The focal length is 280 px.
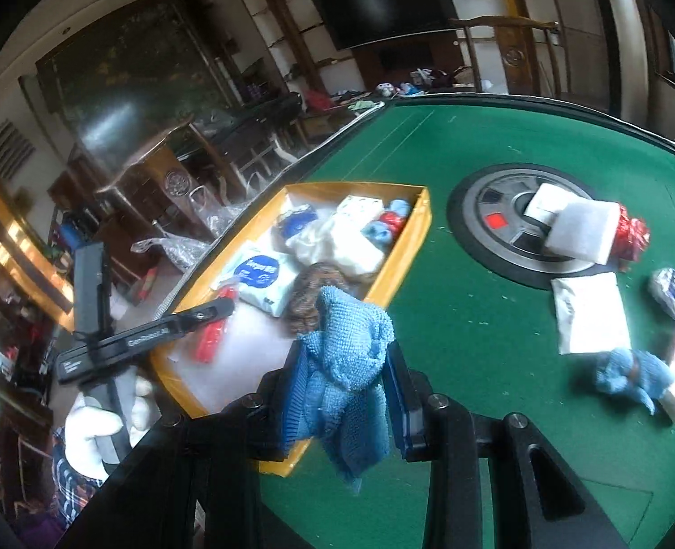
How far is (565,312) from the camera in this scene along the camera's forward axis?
0.568 feet

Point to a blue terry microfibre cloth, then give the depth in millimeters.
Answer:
[346,362], 106 millimeters

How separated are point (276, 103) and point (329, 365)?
81.38 inches

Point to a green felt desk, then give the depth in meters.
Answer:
(474,290), 0.229 meters

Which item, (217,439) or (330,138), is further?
(330,138)

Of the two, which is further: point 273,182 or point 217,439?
point 273,182

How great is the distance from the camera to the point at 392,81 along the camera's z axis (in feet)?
7.035

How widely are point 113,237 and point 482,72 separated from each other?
3.454 meters

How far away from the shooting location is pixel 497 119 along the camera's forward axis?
0.431 m

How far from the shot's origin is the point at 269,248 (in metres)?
0.380

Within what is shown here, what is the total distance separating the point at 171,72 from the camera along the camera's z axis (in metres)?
2.026

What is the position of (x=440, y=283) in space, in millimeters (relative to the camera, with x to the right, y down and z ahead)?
(96, 8, 248)

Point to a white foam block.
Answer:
[581, 232]

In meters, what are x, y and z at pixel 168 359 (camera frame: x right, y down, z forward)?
(-0.209, 0.104, 0.284)

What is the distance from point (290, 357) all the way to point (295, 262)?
8.71 inches

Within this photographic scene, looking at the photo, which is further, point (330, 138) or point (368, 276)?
point (330, 138)

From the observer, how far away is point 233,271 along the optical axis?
1.093ft

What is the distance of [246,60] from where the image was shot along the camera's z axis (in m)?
2.561

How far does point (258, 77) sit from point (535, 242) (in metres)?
3.673

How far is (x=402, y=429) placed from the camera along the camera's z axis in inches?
2.71
